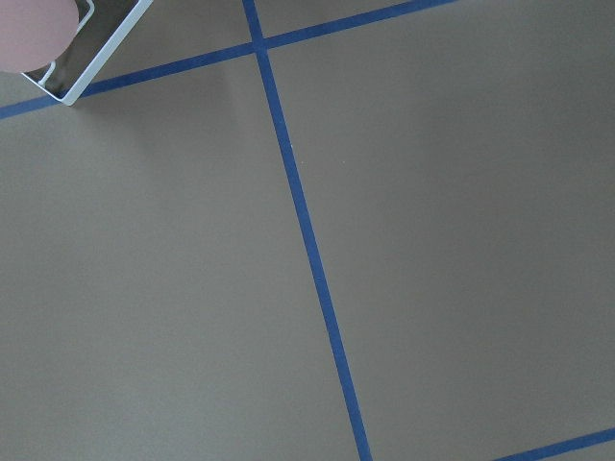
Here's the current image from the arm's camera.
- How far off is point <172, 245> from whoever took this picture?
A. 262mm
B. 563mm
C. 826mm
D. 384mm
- D.
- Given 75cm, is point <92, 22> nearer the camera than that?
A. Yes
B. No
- A.
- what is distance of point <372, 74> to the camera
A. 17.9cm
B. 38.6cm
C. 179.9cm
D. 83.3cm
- B.
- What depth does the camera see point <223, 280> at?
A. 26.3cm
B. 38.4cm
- B.
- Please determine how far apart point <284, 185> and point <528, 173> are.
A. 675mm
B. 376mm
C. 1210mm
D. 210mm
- D.
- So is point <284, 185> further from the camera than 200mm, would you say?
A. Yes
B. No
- A.
